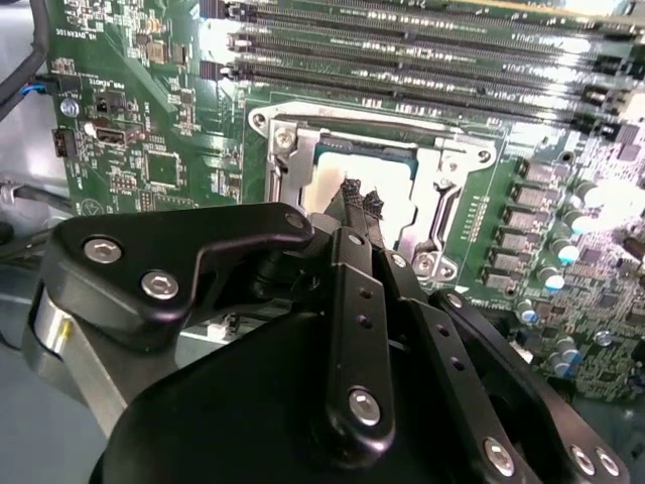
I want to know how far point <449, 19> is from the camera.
roughly 141 millimeters

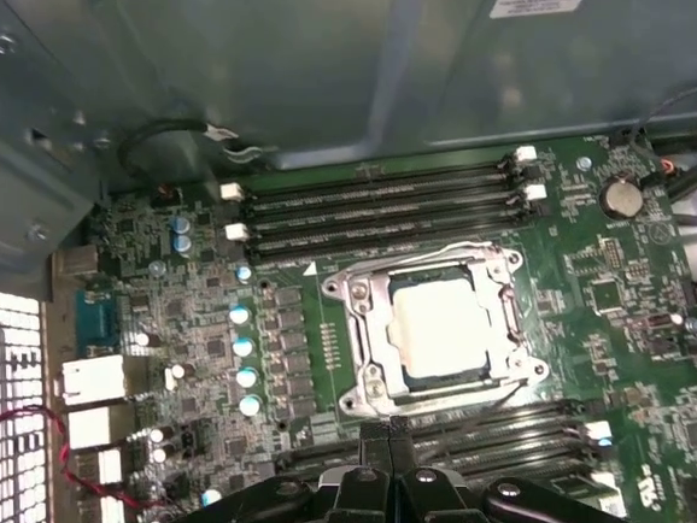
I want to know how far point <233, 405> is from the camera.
roughly 221 millimeters

